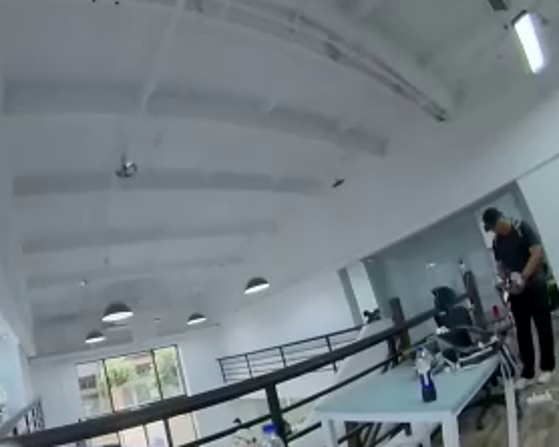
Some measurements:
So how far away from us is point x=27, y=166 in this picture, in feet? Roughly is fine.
Roughly 9 feet

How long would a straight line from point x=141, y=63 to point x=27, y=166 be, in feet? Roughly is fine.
Roughly 6 feet

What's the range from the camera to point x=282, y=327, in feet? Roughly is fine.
Roughly 24 feet

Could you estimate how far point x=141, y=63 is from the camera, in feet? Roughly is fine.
Roughly 8 feet

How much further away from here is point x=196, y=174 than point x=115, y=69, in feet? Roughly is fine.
Roughly 7 feet

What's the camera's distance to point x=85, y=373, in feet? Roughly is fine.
Roughly 18 feet

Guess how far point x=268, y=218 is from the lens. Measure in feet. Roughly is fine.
Roughly 22 feet

